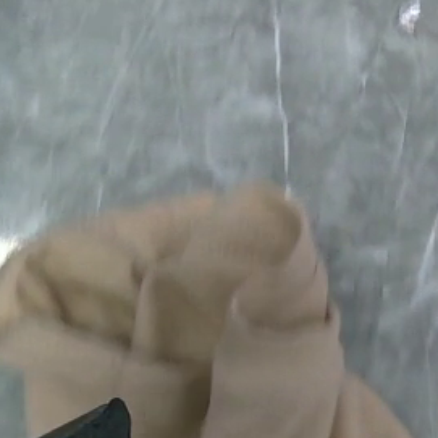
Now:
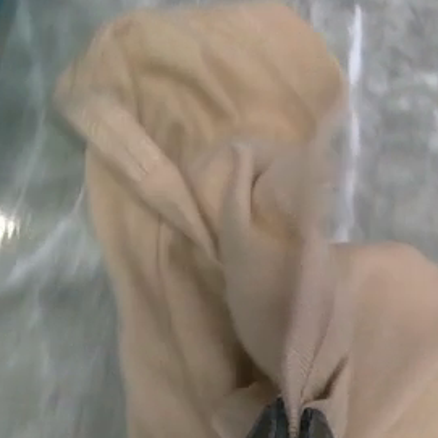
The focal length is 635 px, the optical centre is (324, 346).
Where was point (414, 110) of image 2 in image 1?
[358, 291]
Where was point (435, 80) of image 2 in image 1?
[383, 254]
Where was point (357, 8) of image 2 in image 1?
[288, 191]
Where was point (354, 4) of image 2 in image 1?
[284, 187]
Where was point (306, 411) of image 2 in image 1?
moved
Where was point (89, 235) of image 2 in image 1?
out of view
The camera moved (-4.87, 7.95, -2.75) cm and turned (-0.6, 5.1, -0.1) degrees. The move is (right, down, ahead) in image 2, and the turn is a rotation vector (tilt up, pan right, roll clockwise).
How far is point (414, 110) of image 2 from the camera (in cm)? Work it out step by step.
Same point in image 1: (358, 291)
Lens distortion: small
Corrected for the turn = (358, 291) rotated by (0.6, -5.1, 0.1) degrees = (302, 284)
Shift in y = 284 − 110 = 174 px
Pixels from centre = 284 − 346 = -62 px
Depth = (focal length × move down − pixels from centre × move ahead) / shift = (635 × 7.95 − (-62) × (-2.75)) / 174 = (5048.25 − 170.5) / 174 = 4877.75 / 174 = 28.0 cm
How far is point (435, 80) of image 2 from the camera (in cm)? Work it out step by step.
Same point in image 1: (383, 254)
Lens distortion: small
Corrected for the turn = (383, 254) rotated by (0.6, -5.1, 0.1) degrees = (327, 248)
Shift in y = 248 − 80 = 168 px
Pixels from centre = 248 − 346 = -98 px
Depth = (focal length × move down − pixels from centre × move ahead) / shift = (635 × 7.95 − (-98) × (-2.75)) / 168 = (5048.25 − 269.5) / 168 = 4778.75 / 168 = 28.4 cm
